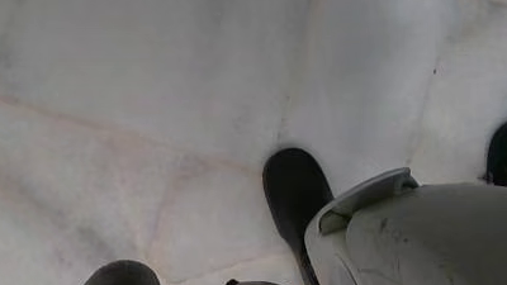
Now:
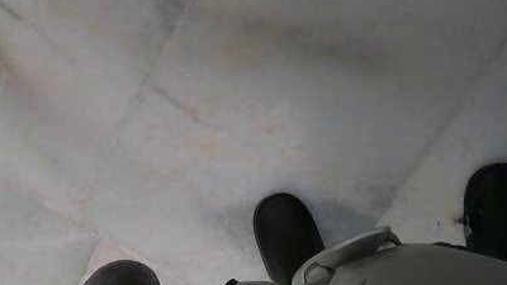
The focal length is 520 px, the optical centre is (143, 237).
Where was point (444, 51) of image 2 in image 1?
out of view
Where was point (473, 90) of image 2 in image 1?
out of view
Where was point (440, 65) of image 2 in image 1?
out of view
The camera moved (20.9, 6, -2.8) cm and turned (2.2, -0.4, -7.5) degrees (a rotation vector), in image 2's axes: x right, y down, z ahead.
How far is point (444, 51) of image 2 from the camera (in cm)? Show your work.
Match in image 1: out of view, so can't triangulate
Estimated depth ≈ 57.2 cm
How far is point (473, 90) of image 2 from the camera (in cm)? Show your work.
Match in image 1: out of view, so can't triangulate
Estimated depth ≈ 57.1 cm
